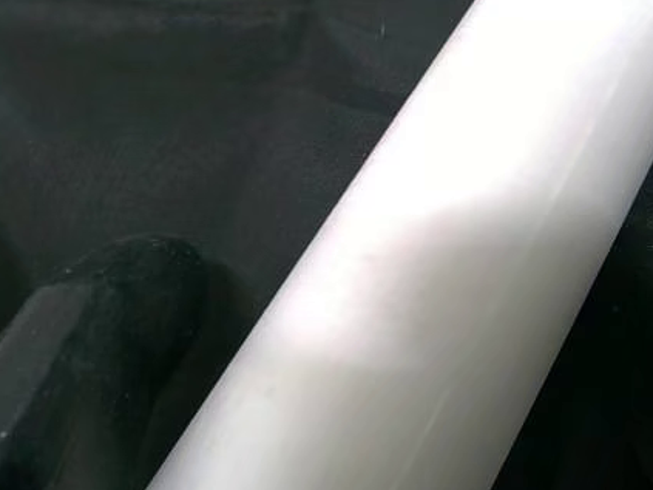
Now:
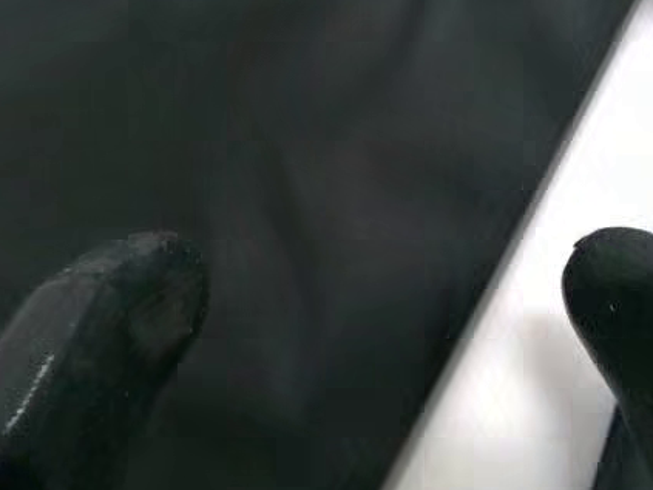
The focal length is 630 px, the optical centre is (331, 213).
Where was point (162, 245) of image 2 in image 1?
on the gripper
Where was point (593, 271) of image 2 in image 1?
on the gripper
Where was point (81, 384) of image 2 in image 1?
on the gripper
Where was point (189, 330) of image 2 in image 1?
on the gripper
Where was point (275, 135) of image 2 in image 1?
out of view
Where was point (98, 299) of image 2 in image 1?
on the gripper
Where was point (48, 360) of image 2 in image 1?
on the gripper
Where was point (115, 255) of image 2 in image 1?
on the gripper
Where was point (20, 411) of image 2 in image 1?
on the gripper
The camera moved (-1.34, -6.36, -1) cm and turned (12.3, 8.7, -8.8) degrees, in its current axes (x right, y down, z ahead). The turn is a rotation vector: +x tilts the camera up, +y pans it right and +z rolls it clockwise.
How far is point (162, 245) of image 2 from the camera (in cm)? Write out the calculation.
Match in image 1: it moves with the camera, so can't triangulate
Depth by eye ≈ 9.1 cm
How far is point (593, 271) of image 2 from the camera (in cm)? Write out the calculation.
Match in image 1: it moves with the camera, so can't triangulate
Depth by eye ≈ 9.3 cm
